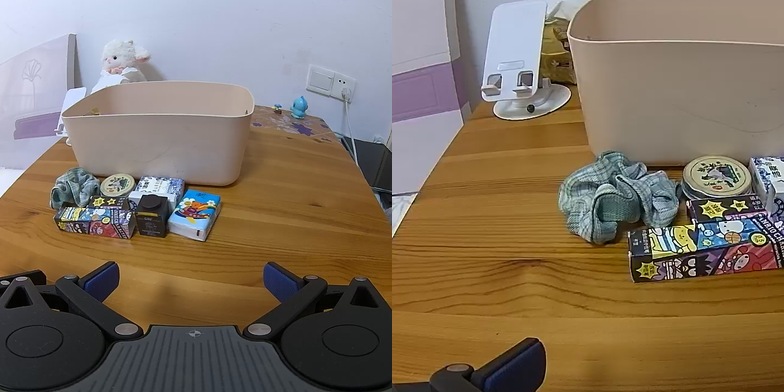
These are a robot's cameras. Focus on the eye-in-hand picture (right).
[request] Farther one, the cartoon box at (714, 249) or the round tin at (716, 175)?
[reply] round tin
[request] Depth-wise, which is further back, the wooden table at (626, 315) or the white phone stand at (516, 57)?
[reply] white phone stand
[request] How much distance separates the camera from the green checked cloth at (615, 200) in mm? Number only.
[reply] 268
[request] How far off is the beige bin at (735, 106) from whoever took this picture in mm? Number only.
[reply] 287
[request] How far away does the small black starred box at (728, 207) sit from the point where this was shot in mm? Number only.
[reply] 263
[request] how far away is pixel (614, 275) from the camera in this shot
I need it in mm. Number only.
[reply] 262
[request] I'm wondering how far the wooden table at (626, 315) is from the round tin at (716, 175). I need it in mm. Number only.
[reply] 128
